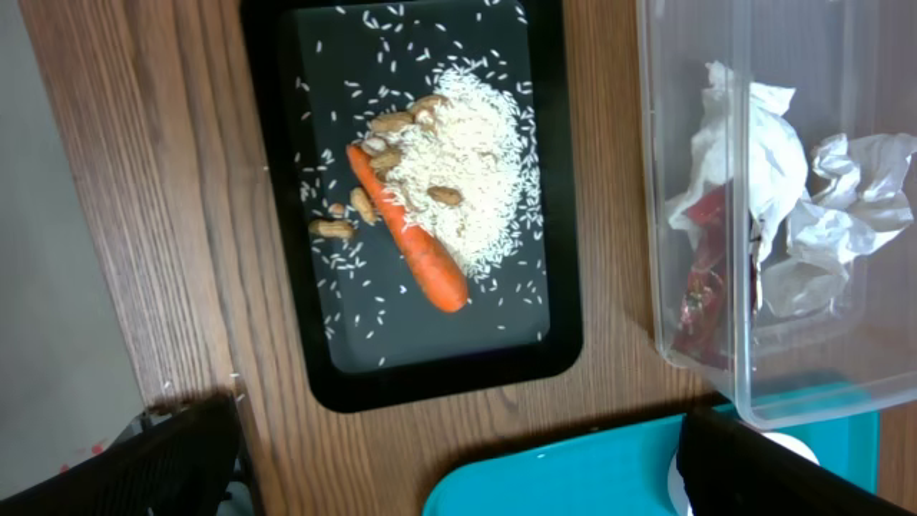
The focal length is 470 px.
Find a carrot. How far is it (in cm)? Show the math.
Pixel: (437, 274)
Opposite edges: (346, 147), (461, 307)
Apparent size = √((461 − 346)² + (307 − 147)²) = 197 px
Physical size ≈ 12.9 cm
Distance from the camera = focal length × physical size / apparent size = 470 × 12.9 / 197 = 30.8 cm
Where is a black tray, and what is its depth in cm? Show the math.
Pixel: (489, 346)
Opposite edges: (278, 208), (571, 188)
Apparent size = √((571 − 278)² + (208 − 188)²) = 294 px
Physical size ≈ 20.3 cm
Distance from the camera = focal length × physical size / apparent size = 470 × 20.3 / 294 = 32.5 cm
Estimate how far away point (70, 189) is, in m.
0.286
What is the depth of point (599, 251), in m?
0.354
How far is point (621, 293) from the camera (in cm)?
36.3
